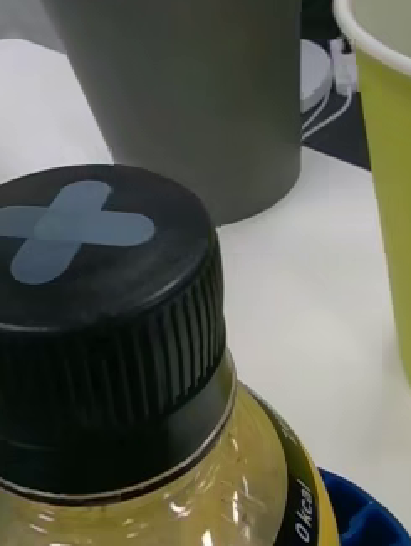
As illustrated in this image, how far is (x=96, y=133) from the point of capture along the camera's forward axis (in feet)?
2.345

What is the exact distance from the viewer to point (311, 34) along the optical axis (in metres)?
2.428

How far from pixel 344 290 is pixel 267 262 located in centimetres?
6.6

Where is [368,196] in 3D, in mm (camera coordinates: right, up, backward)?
(130, 62, -548)

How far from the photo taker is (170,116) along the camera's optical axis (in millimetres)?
473

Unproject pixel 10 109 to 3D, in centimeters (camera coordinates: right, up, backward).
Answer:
(-24.3, 20.5, -80.1)

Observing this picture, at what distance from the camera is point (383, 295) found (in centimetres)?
46.9

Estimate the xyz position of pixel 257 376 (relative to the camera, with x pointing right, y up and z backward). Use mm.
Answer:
(33, -67, -438)

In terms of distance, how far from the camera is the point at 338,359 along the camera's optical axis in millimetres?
436

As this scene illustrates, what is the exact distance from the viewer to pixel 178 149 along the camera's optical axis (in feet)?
1.630

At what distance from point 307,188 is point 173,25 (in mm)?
206

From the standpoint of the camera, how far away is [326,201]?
55.4 centimetres

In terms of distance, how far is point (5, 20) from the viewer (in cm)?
189.3

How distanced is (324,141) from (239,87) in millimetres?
1523

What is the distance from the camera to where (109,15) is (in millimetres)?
416
